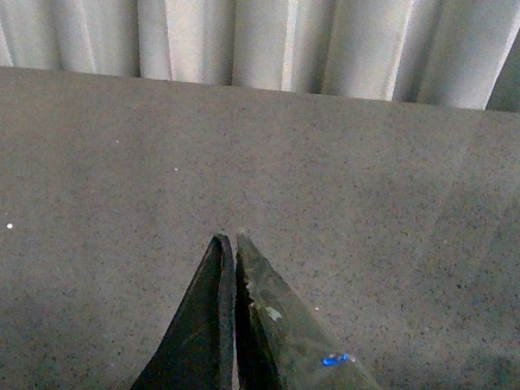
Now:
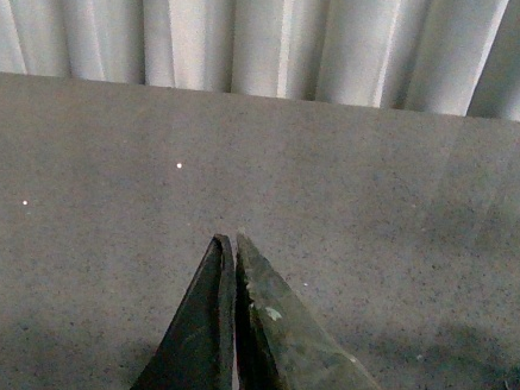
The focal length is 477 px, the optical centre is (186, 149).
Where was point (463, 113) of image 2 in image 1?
[482, 107]
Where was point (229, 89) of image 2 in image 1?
[229, 82]
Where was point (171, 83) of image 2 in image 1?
[168, 76]
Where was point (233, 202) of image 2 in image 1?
[235, 211]
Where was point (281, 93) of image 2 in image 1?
[286, 86]
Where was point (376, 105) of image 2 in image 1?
[388, 98]
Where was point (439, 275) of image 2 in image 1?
[465, 295]
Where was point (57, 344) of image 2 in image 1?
[38, 382]
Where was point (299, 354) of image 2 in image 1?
on the gripper
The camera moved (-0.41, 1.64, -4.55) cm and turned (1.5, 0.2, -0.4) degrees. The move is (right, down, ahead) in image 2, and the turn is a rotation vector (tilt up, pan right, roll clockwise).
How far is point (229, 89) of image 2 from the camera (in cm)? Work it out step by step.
In image 1: (229, 82)
Lens distortion: small
Corrected for the turn = (229, 82) rotated by (-1.5, -0.2, 0.4) degrees = (228, 95)
Parallax in y = 95 - 89 = 6 px, too small to triangulate
Depth by eye: about 74.9 cm
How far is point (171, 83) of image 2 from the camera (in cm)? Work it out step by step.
In image 1: (168, 76)
Lens distortion: small
Corrected for the turn = (168, 76) rotated by (-1.5, -0.2, 0.4) degrees = (167, 89)
Parallax in y = 89 - 83 = 6 px, too small to triangulate
Depth by eye: about 72.3 cm
